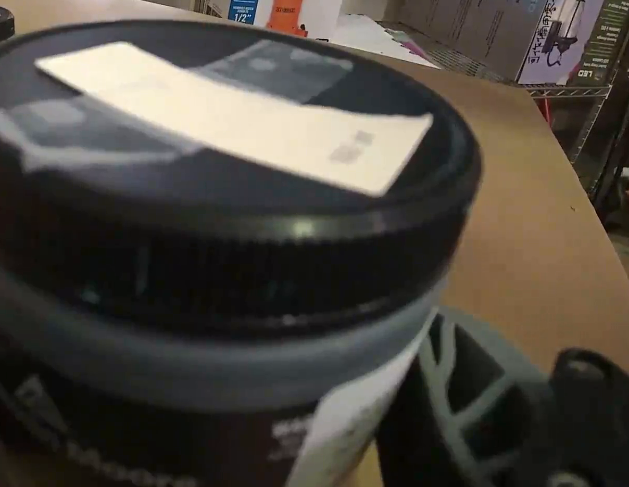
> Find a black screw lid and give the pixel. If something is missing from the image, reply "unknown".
(202, 179)
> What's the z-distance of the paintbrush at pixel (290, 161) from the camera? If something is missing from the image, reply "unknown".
unknown
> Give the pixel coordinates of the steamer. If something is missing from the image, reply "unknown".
unknown
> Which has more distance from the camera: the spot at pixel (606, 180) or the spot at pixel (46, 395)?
It would be the spot at pixel (606, 180).
